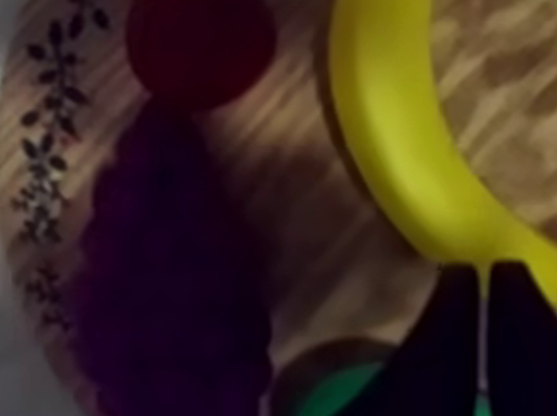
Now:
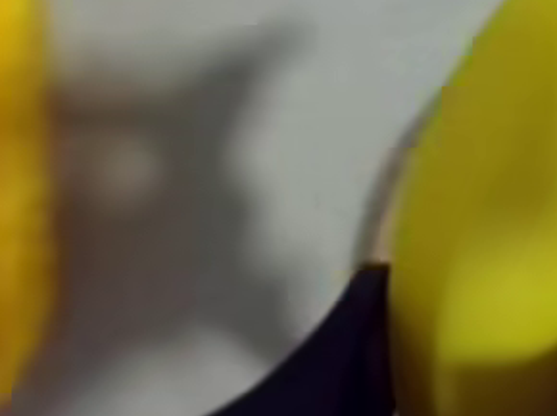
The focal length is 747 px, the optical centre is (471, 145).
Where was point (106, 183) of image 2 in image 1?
out of view
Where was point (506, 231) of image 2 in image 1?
moved
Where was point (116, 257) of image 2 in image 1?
out of view
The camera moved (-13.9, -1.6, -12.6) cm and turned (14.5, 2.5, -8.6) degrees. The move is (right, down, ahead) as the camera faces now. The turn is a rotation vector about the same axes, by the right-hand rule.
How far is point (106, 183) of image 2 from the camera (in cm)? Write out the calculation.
Same point in image 1: out of view, so can't triangulate
Depth by eye: about 33.3 cm
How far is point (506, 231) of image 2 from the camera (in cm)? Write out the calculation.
Same point in image 1: it moved, so can't triangulate
Depth by eye: about 10.9 cm
